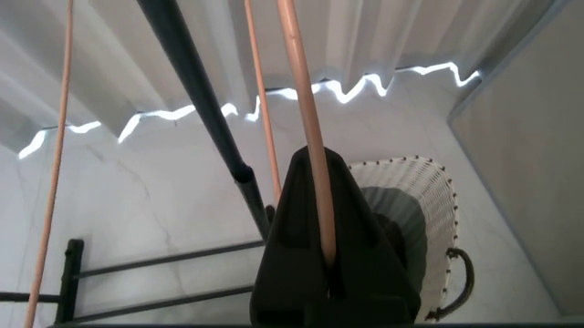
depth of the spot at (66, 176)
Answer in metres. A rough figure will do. That's 1.17 m.
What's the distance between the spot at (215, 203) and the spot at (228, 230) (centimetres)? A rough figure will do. Straight line: 12 cm.
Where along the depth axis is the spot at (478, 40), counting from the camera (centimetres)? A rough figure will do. Maybe 114 cm.
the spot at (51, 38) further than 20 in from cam Yes.
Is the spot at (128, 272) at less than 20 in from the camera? No.
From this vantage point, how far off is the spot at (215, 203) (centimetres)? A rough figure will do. Maybe 111 cm.
